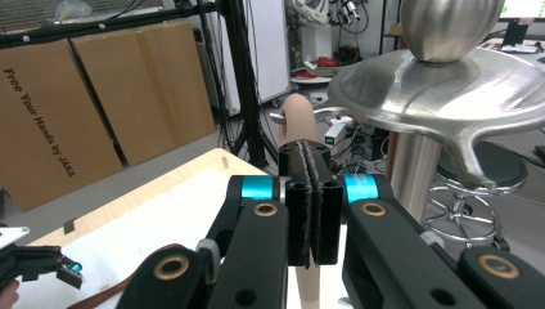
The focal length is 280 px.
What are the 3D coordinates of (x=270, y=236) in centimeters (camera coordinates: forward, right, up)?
(6.1, -0.1, -1.8)

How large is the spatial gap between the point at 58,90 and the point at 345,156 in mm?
1821

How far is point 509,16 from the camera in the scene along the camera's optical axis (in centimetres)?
131.0

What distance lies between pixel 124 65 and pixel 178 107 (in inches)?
18.43

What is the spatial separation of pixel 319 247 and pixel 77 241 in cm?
69.7

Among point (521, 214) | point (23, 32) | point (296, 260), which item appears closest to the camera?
point (296, 260)

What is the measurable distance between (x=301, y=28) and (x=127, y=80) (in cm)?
199.5

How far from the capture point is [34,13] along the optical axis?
2022mm

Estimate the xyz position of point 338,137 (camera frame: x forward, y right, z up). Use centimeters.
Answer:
(193.9, 45.5, 11.5)

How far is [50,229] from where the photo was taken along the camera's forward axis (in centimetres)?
158.1

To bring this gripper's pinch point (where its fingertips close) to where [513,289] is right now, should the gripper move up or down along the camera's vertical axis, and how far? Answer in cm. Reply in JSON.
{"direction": "down", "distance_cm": 1.7}

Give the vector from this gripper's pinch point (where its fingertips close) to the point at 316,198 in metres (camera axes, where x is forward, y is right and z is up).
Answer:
(-0.029, 0.004, -0.007)

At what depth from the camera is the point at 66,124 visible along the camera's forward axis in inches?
68.15

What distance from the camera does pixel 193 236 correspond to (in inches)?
22.76

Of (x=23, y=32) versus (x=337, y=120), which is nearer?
(x=23, y=32)

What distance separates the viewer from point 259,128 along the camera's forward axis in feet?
5.605

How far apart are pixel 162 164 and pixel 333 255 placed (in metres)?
2.162

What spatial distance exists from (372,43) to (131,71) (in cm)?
259.2

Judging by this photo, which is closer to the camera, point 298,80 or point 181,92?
point 181,92

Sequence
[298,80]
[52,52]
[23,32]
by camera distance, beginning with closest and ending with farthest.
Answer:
[23,32], [52,52], [298,80]

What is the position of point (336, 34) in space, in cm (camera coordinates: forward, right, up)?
(339.3, 76.9, 145.4)

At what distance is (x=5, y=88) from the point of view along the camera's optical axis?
1.502m

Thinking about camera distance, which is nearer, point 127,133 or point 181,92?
point 127,133

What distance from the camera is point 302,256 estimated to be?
86 millimetres

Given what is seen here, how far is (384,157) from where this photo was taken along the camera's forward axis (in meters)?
1.836

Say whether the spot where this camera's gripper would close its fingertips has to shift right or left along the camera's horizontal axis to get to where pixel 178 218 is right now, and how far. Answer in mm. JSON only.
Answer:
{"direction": "left", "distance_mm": 223}

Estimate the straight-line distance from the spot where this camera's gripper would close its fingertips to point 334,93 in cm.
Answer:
3.6
